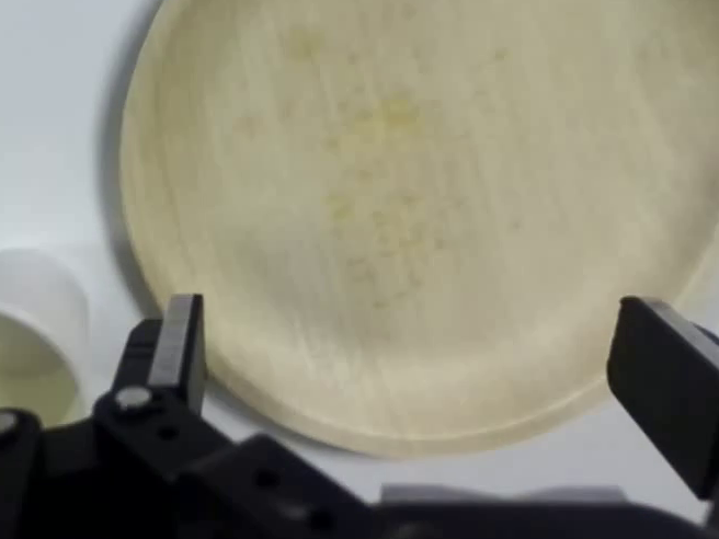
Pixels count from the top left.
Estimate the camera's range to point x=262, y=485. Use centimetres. 9.2 centimetres
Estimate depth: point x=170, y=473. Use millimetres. 95 millimetres
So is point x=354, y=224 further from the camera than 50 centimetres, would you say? no
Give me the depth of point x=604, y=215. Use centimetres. 33.5 centimetres
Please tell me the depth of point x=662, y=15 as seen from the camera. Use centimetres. 30.7 centimetres
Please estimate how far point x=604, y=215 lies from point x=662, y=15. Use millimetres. 82 millimetres
